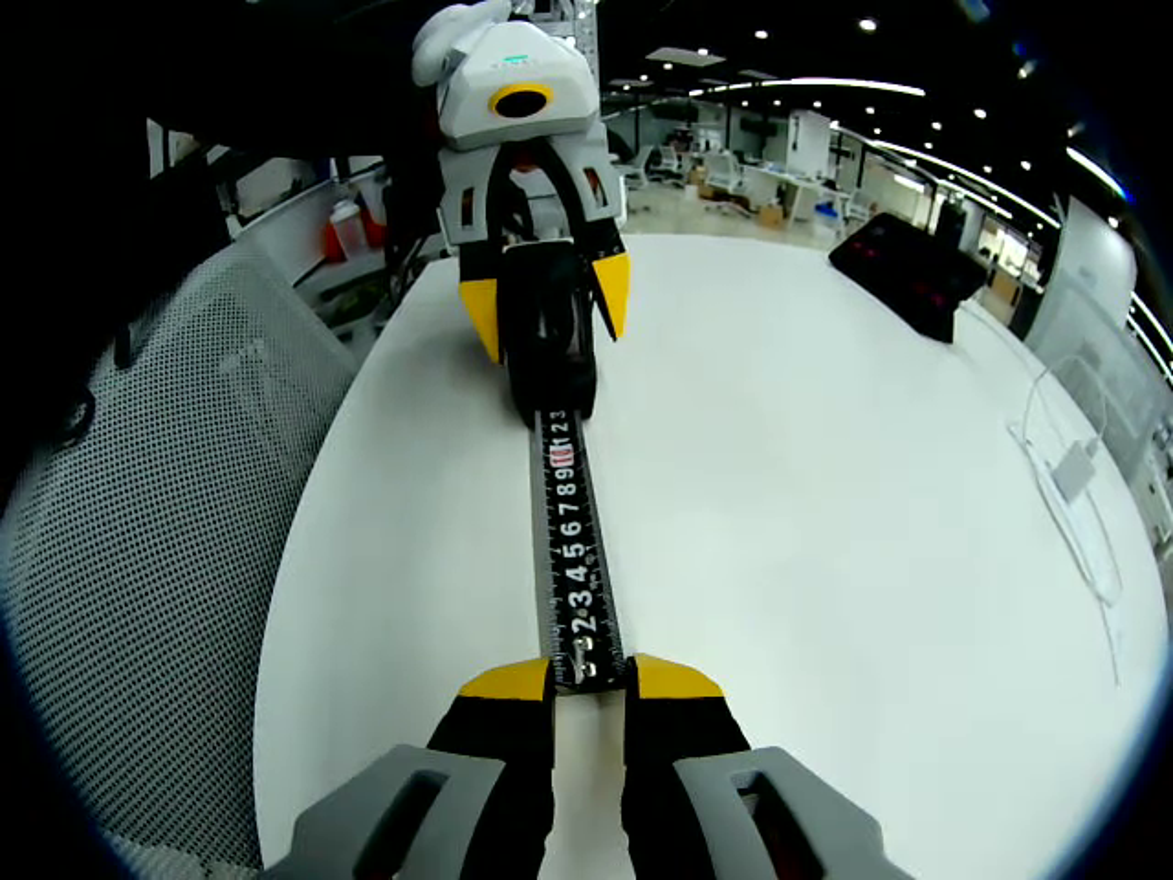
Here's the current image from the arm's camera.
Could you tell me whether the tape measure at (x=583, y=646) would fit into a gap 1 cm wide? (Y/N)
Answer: N
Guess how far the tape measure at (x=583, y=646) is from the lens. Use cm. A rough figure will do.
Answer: 12 cm
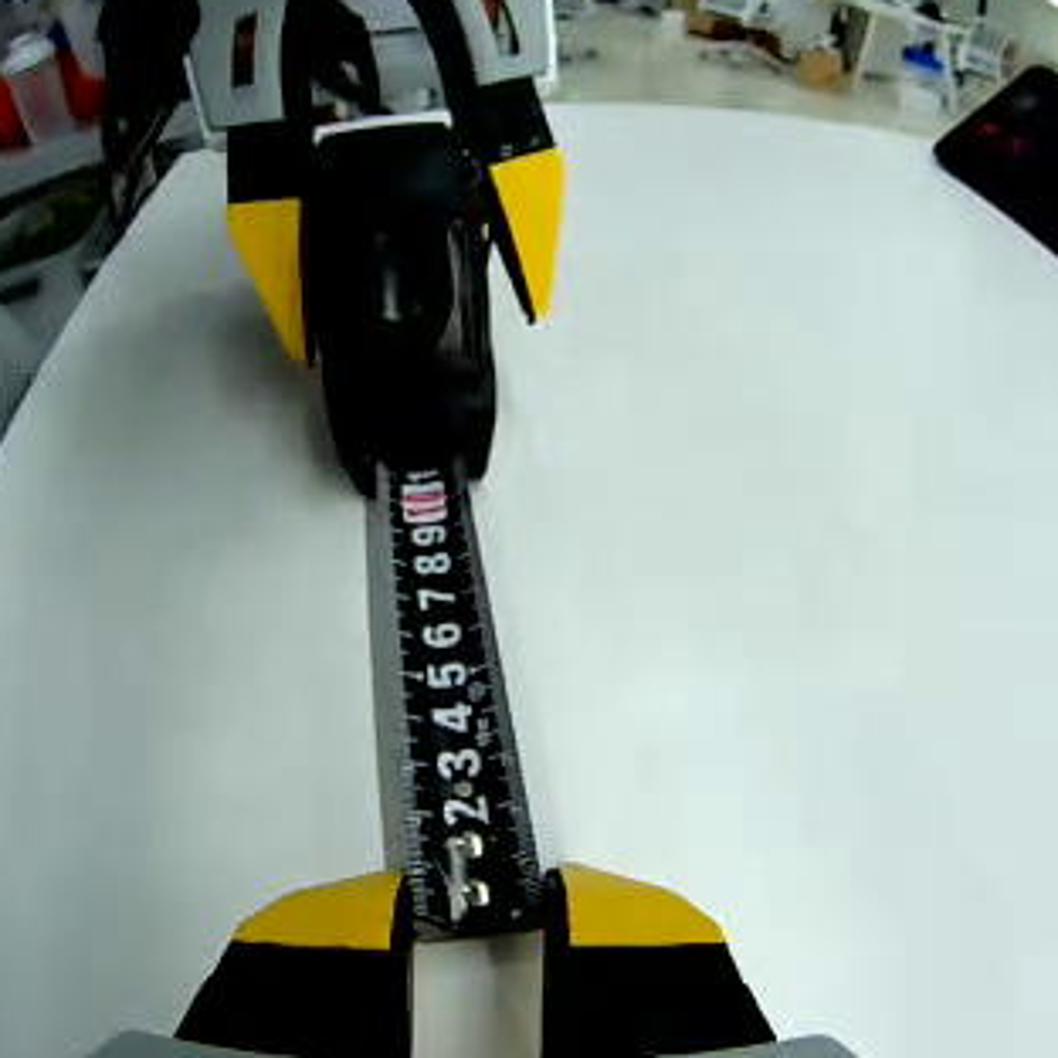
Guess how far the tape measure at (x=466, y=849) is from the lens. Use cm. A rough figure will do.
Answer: 12 cm
